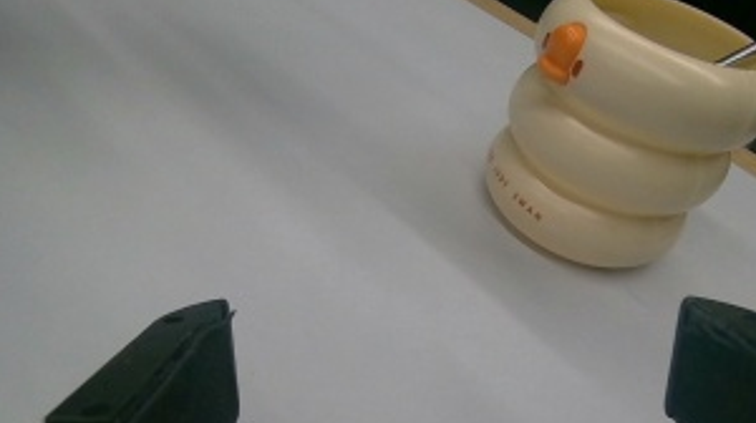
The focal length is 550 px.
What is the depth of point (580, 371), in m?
0.22
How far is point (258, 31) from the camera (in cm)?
35.0
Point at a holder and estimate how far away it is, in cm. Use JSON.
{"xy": [621, 132], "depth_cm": 21.1}
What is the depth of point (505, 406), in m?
0.20
